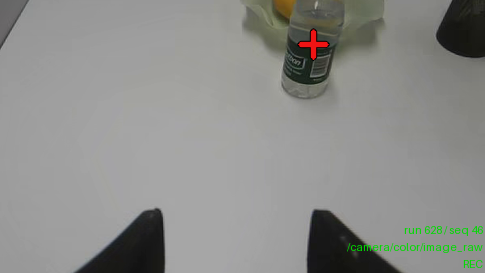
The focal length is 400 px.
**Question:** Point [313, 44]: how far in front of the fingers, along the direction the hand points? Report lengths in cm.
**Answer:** 34.4cm

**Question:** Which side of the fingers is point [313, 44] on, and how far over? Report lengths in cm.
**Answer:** 9.0cm to the right

